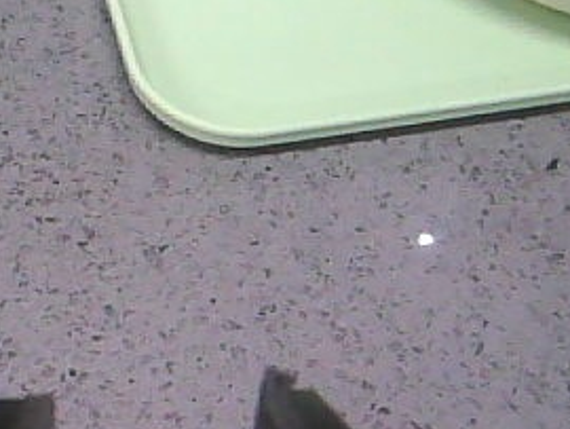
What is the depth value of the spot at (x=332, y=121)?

It's 30.9cm away.

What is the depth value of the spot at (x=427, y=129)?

It's 33.4cm away.

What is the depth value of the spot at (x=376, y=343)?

It's 28.6cm away.

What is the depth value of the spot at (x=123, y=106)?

It's 31.7cm away.

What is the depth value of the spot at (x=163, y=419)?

It's 26.2cm away.

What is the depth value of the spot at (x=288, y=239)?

It's 30.0cm away.

